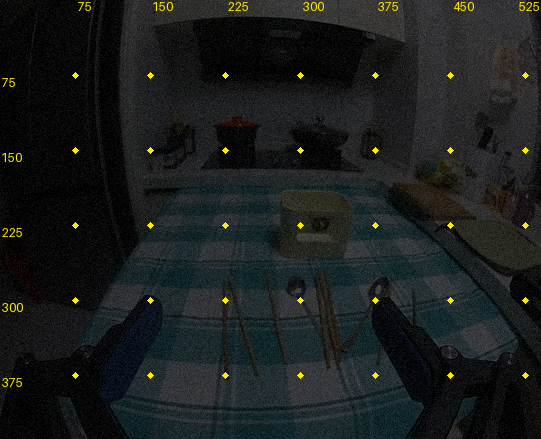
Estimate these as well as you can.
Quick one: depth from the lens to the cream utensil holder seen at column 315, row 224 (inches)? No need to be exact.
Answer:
Roughly 21 inches
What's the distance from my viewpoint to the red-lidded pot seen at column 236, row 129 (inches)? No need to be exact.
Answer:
Roughly 44 inches
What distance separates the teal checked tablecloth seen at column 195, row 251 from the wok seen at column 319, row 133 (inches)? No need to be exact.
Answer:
Roughly 32 inches
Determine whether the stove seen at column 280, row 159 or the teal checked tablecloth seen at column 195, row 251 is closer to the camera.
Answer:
The teal checked tablecloth
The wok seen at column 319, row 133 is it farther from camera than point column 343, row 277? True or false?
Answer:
True
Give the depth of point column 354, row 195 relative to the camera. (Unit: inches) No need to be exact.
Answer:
Roughly 38 inches
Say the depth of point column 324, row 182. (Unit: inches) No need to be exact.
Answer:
Roughly 40 inches
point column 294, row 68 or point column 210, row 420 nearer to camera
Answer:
Point column 210, row 420
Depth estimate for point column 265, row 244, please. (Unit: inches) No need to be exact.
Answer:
Roughly 25 inches
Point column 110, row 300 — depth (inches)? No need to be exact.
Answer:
Roughly 16 inches
